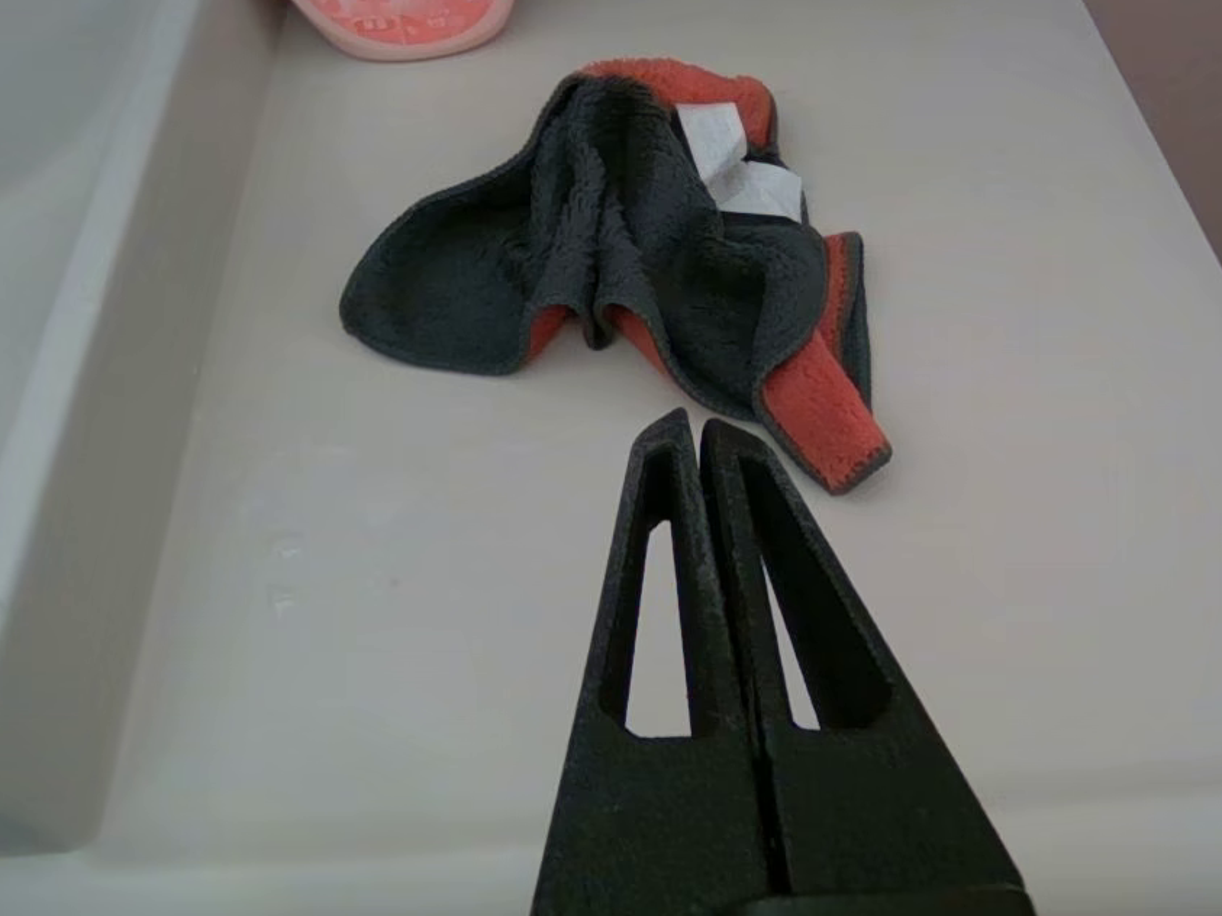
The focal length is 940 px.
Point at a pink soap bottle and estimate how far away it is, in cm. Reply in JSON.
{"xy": [399, 9], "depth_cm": 37.8}
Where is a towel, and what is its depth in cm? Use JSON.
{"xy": [586, 234], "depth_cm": 31.1}
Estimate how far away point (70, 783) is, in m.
0.245
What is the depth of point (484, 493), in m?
0.297
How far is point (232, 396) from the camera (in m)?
0.318
